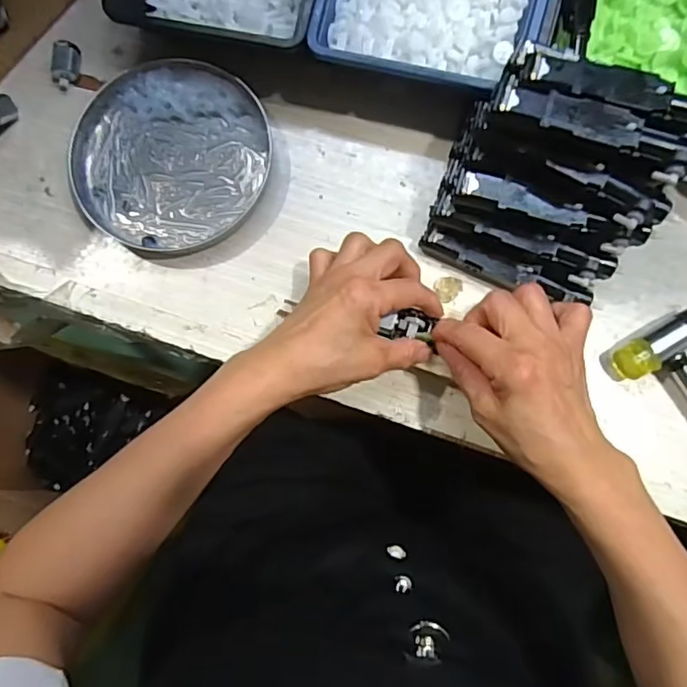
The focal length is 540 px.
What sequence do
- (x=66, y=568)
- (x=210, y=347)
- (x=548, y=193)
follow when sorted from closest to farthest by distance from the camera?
(x=66, y=568)
(x=548, y=193)
(x=210, y=347)

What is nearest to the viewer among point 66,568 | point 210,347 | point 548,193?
point 66,568

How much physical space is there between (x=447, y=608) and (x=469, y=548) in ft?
0.403

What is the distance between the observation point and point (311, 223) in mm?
396

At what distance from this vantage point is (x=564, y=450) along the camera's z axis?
29.7 cm

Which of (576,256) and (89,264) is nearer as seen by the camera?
(576,256)

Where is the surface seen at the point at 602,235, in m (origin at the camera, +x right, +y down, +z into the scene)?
(0.160, -0.067, 0.341)

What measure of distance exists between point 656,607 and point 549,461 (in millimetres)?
90

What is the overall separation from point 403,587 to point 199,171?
324 mm

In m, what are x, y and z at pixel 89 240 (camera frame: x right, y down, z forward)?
(-0.190, -0.077, 0.398)

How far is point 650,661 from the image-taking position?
30.2 centimetres

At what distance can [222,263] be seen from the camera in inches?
15.48

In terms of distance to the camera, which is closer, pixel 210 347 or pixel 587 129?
pixel 587 129

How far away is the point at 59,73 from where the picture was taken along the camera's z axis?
0.405 meters

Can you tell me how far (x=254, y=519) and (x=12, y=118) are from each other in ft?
1.206

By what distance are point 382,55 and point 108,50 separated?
0.223 metres

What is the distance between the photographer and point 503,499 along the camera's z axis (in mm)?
463

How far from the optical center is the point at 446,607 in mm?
342

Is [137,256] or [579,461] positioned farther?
[137,256]

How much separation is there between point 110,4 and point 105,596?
37.8cm

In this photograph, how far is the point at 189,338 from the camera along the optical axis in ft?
1.263

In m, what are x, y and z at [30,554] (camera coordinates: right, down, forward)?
(-0.168, 0.113, 0.289)

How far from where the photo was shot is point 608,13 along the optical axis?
363 mm
